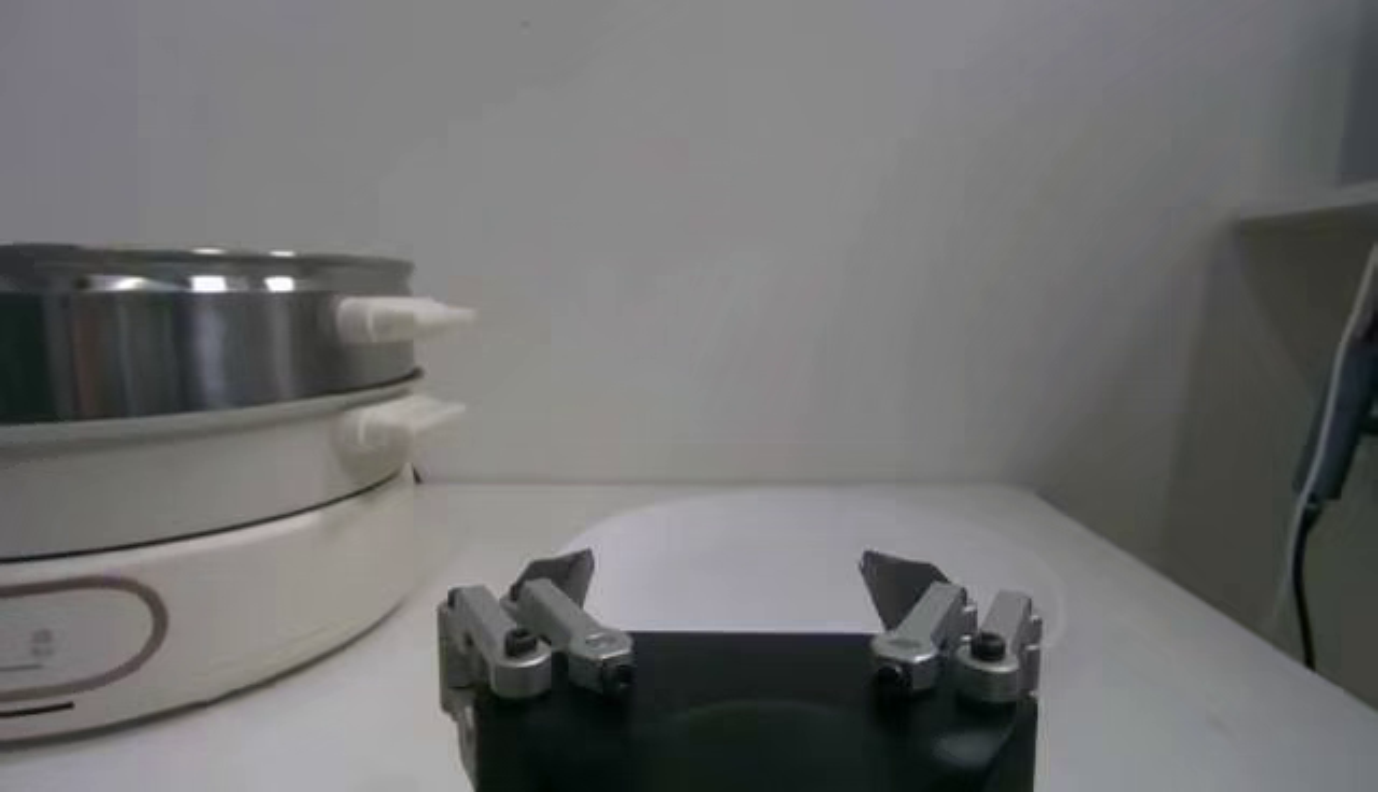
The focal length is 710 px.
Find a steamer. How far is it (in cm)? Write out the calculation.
Position in the image: (194, 496)
Endpoints: (236, 250), (236, 691)
Size in the image = 691 - 250 = 441 px
True size ≈ 21.6 cm
Depth = focal length * true size / size in the image = 710 * 21.6 / 441 = 34.8 cm
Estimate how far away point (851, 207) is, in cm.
71.3
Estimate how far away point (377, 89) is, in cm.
69.7
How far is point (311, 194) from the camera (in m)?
0.714
